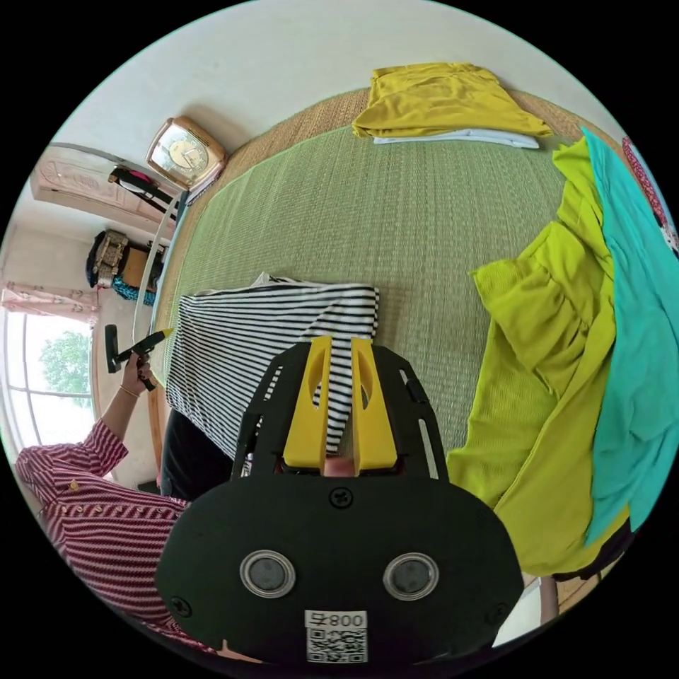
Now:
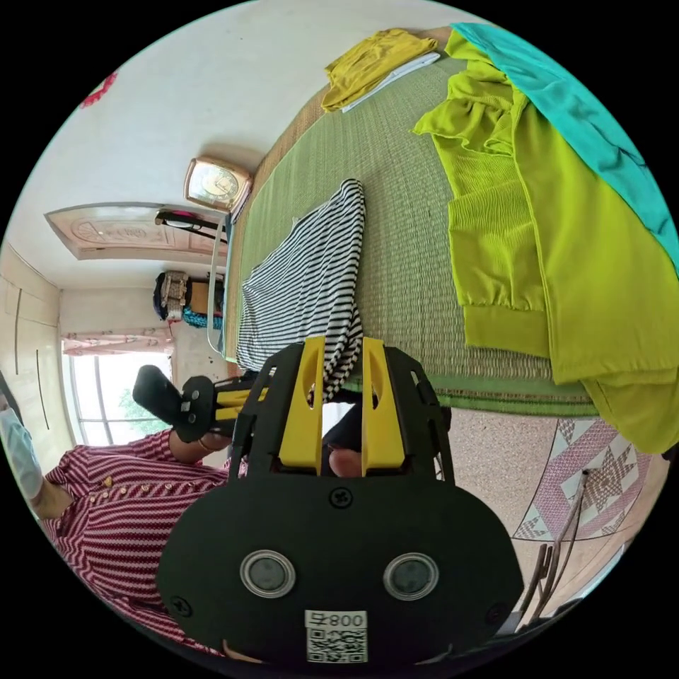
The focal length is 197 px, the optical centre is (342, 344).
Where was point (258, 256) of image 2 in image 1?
[204, 277]
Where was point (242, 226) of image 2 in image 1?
[196, 215]
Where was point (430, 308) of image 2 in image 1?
hidden
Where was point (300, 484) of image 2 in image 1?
on the gripper
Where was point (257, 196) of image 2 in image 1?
[223, 189]
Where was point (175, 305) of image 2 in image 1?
[107, 273]
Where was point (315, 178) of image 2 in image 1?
[303, 224]
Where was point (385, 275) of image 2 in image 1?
hidden
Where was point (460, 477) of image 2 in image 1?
hidden
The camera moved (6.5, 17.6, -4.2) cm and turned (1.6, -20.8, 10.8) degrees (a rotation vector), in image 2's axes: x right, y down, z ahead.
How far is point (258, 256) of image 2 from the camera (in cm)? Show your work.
Same point in image 1: (204, 277)
Lens distortion: too large to triangulate
Estimated depth ~ 56.7 cm
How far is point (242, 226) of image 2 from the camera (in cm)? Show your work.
Same point in image 1: (196, 215)
Lens distortion: too large to triangulate
Estimated depth ~ 78.0 cm
